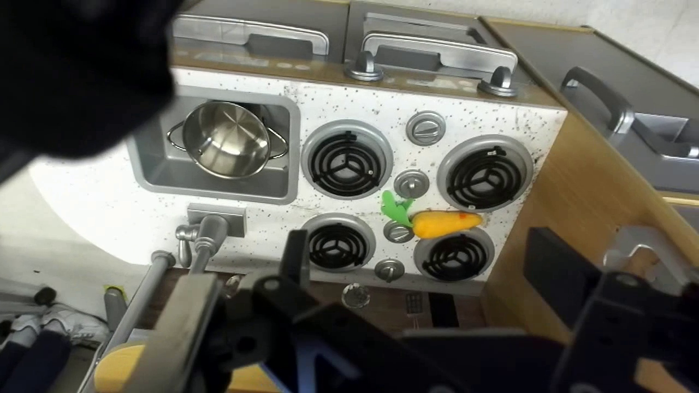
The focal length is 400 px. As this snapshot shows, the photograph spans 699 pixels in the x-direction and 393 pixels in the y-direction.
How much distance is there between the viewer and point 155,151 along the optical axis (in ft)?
2.107

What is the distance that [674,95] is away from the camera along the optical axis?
0.615m

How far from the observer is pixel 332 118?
21.48 inches

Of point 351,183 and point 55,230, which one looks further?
point 55,230

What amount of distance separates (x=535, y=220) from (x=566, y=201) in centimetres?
7.1

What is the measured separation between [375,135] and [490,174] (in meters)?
0.178

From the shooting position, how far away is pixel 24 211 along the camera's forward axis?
1455 mm

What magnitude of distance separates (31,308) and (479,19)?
2.042m

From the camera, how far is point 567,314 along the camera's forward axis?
12.9cm

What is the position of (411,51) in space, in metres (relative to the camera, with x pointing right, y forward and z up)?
(0.097, 0.618, 0.225)

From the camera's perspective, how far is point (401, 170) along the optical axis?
59.1 centimetres

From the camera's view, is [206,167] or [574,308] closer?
[574,308]

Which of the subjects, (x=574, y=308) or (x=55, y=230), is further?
(x=55, y=230)

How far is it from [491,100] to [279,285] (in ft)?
1.593

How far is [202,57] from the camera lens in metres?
0.551

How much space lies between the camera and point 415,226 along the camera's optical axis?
0.632m

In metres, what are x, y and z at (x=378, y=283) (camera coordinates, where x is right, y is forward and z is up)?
(0.056, 0.745, -0.162)

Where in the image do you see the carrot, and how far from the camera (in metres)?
[445,224], 0.622 metres
